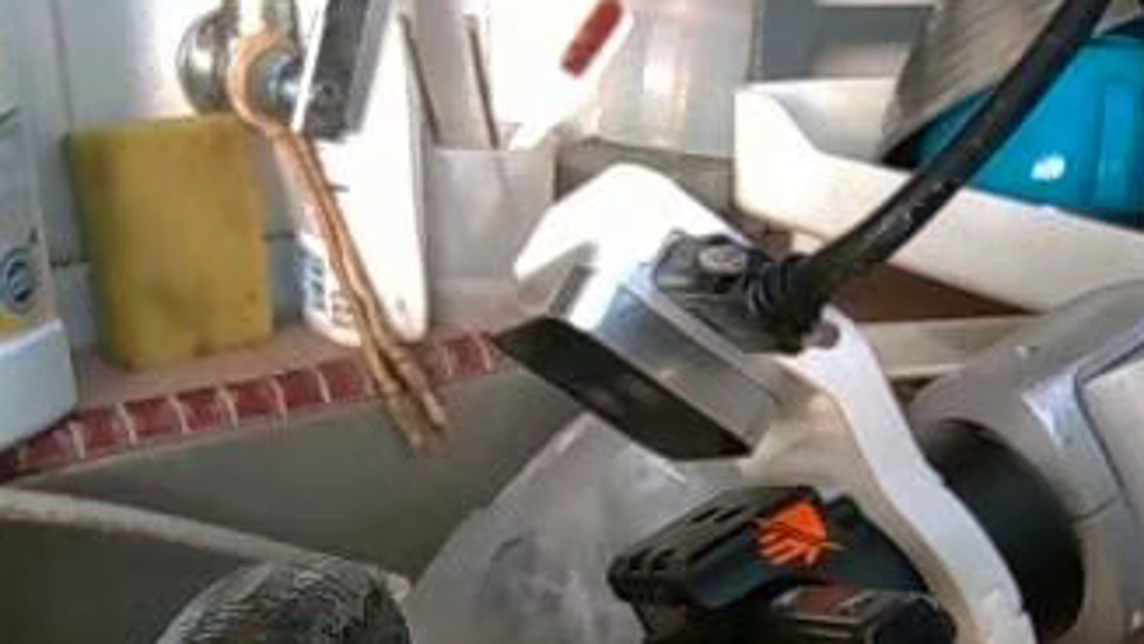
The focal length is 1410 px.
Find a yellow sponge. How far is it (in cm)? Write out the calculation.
Pixel: (162, 190)
Opposite edges: (157, 124), (190, 356)
Size in pixels = √((190 - 157)² + (356 - 124)²) = 234 px
True size ≈ 9.0 cm
Distance from the camera = focal length × true size / size in pixels = 1410 × 9.0 / 234 = 54.2 cm
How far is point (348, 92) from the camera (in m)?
0.53
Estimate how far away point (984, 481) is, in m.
0.26
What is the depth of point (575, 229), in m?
0.23
